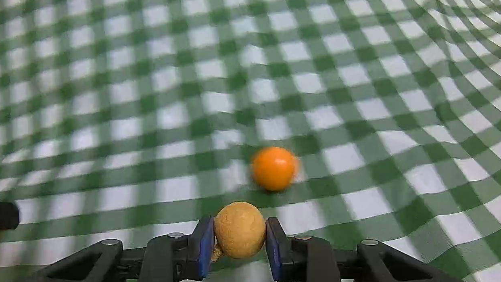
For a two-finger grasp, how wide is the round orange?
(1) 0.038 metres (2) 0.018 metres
1

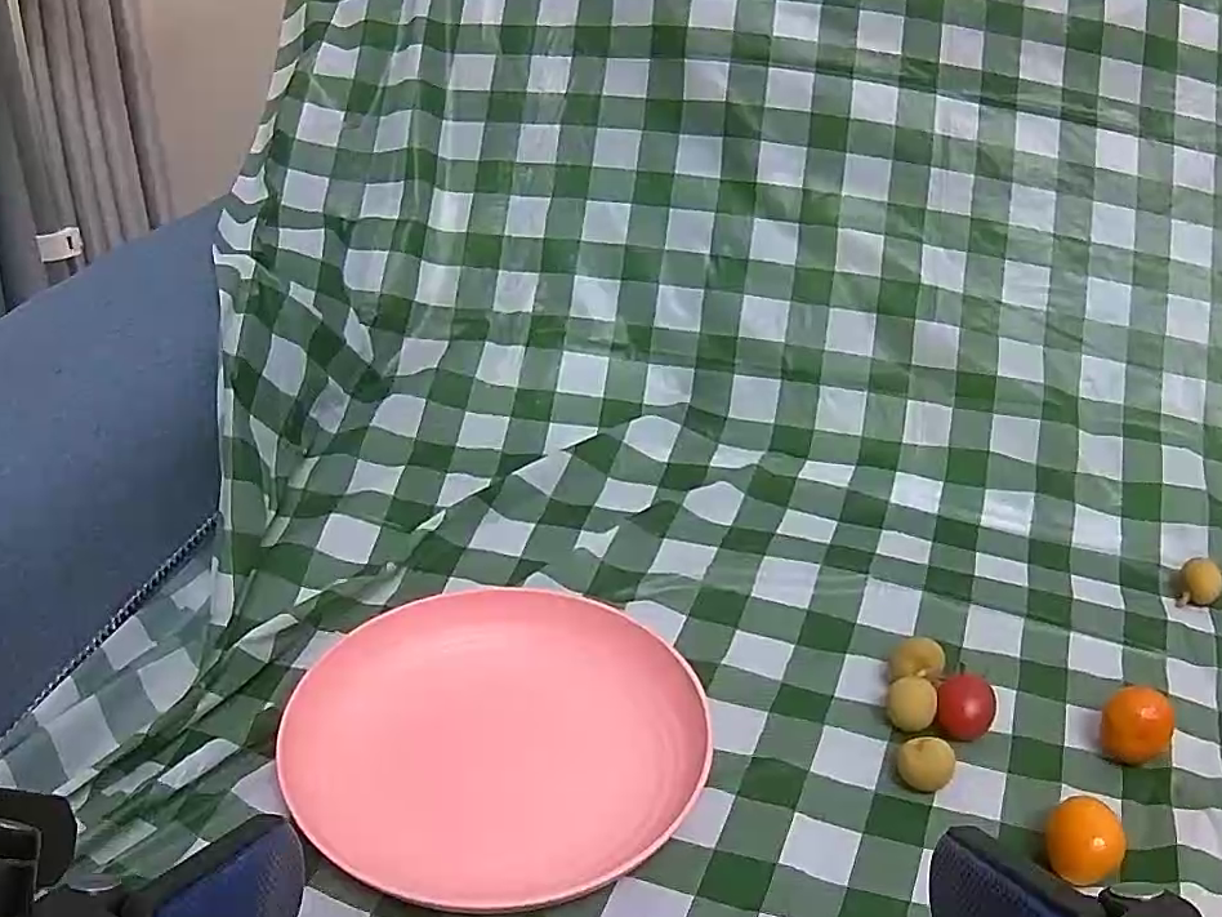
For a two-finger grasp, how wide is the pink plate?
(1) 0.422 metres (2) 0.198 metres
2

